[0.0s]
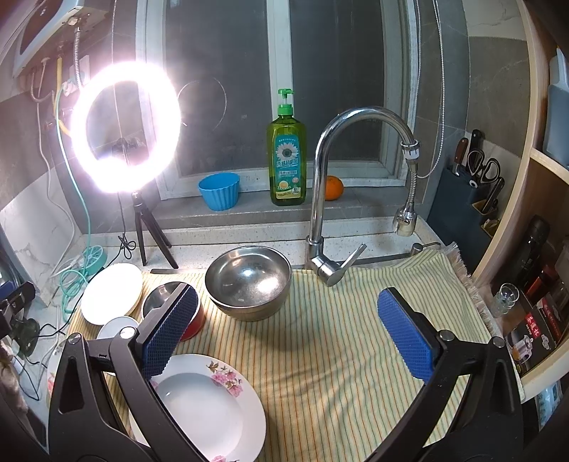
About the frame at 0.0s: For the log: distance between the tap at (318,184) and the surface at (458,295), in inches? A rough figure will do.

~14 in

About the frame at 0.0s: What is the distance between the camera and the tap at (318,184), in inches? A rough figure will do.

~14 in

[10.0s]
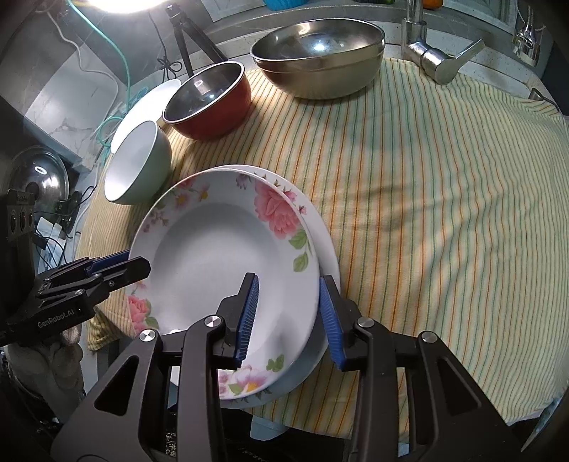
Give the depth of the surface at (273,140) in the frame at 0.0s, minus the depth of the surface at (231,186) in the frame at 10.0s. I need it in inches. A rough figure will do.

11 in

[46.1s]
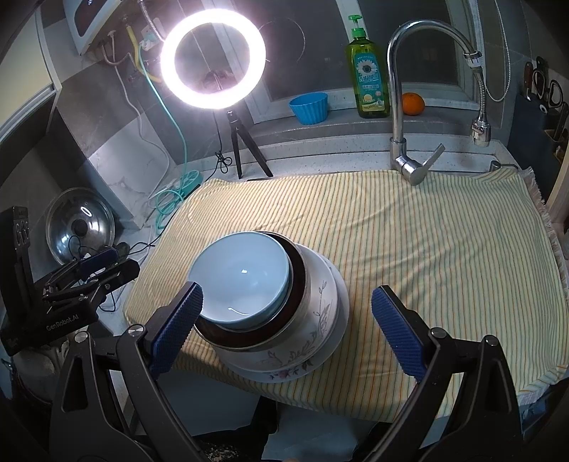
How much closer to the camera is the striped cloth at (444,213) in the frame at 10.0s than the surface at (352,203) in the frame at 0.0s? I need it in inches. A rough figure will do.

16 in

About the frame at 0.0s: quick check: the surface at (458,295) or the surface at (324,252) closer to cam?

The surface at (458,295)

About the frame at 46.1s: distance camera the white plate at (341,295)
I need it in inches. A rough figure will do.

~10 in

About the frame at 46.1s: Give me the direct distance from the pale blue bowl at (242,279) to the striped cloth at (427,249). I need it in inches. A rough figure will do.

~10 in

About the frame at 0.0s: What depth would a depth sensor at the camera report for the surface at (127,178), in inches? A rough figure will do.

~14 in

